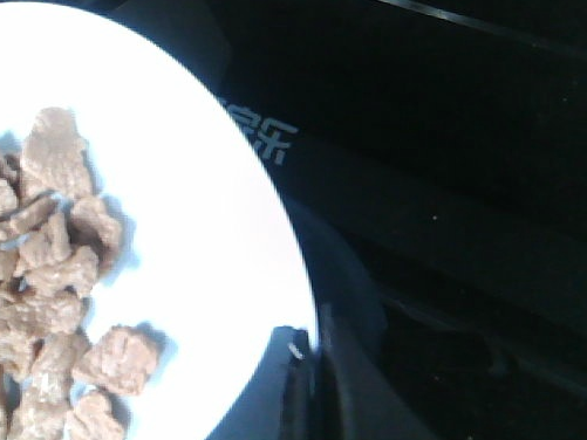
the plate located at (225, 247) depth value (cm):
13
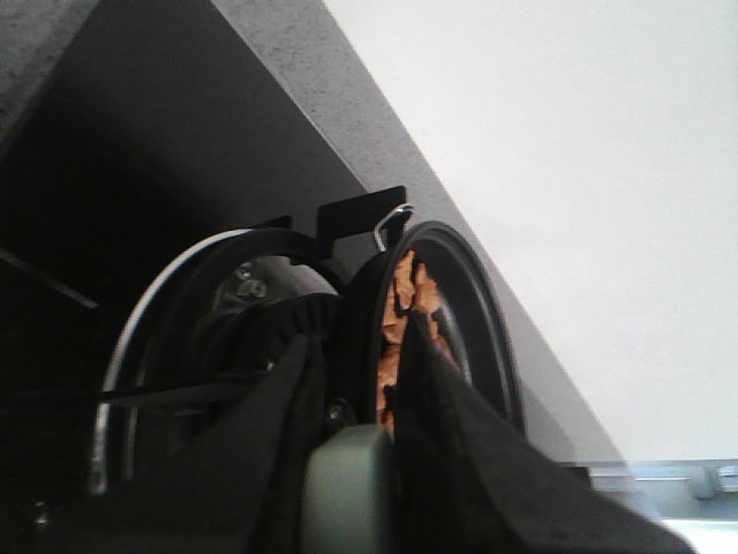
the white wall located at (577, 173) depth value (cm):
48
